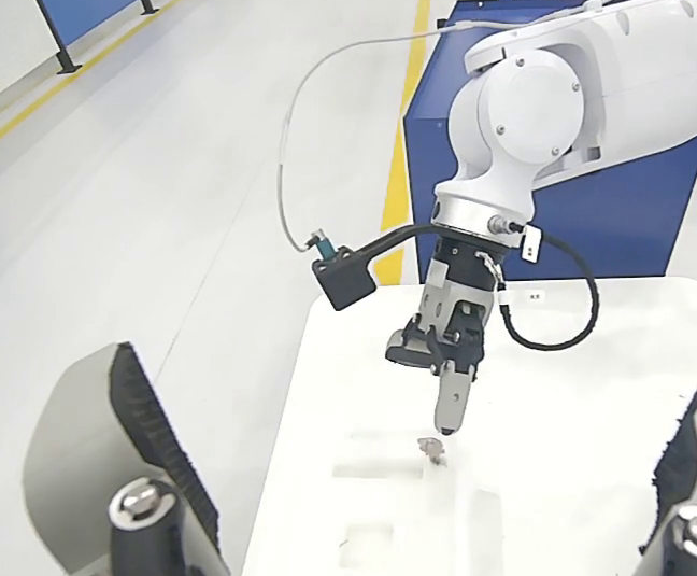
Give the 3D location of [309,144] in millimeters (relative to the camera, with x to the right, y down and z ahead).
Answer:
(-180, -679, 2637)

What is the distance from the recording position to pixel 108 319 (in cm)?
185.9

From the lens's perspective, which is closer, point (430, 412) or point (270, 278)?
point (430, 412)

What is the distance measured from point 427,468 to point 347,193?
5.983 ft

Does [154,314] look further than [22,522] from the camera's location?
Yes

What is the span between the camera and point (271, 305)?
177.3 centimetres

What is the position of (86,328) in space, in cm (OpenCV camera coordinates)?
(-86.9, 14.0, 183.3)

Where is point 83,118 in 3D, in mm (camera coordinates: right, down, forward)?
(-1544, -979, 3373)

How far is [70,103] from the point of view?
363.8cm

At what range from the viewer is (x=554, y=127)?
1.185ft

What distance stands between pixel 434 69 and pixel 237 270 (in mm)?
1225

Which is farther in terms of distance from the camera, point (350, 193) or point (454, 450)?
point (350, 193)

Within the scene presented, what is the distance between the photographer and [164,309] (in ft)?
6.05

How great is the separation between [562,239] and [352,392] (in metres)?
0.39

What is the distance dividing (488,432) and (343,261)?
12.67 inches

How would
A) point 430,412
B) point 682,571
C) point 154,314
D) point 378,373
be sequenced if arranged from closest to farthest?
point 682,571 < point 430,412 < point 378,373 < point 154,314

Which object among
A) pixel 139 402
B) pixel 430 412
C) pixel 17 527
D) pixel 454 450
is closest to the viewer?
pixel 139 402

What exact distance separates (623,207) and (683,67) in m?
0.40

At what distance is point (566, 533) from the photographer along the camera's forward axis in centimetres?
46.1

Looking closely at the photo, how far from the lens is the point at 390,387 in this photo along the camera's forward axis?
2.136 ft

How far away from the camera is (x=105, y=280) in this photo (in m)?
2.04

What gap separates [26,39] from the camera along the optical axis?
150.96 inches

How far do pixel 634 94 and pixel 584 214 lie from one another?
0.41 metres
